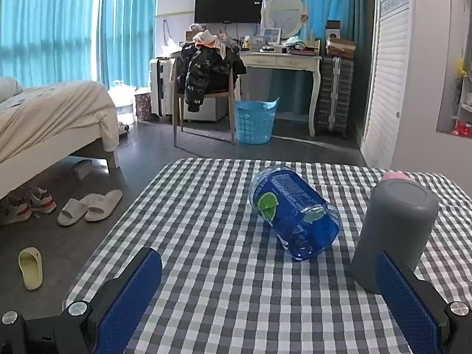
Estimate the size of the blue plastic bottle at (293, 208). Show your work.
Actual size ≈ 12.3 cm
Edge pixels: (261, 170), (326, 248)
Apparent size = √((326 − 261)² + (248 − 170)²) = 102 px
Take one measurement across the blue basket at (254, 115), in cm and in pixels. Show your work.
Actual size ≈ 30.4 cm
Edge pixels: (235, 122), (273, 121)
Apparent size = √((273 − 235)² + (122 − 121)²) = 38 px
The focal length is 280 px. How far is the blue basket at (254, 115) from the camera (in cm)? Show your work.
Depth = focal length × actual size ÷ apparent size = 280 × 30.4 ÷ 38 = 224.0 cm
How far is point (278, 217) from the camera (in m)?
0.29
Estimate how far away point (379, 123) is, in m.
1.65
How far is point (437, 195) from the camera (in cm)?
45.0
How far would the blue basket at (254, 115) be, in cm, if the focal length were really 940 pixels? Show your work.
Depth = focal length × actual size ÷ apparent size = 940 × 30.4 ÷ 38 = 752.0 cm
